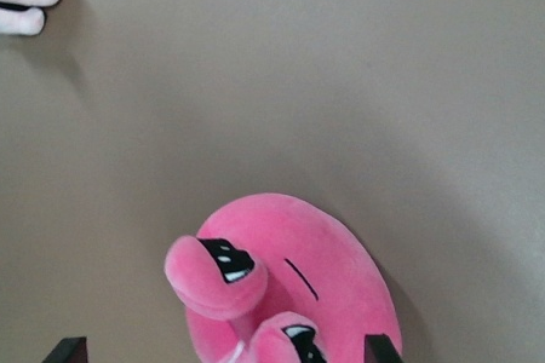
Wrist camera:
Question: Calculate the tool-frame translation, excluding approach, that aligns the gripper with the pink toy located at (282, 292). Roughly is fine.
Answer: Move 3 cm right and 3 cm down.

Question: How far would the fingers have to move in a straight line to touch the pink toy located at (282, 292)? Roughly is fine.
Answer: It's 13 cm.

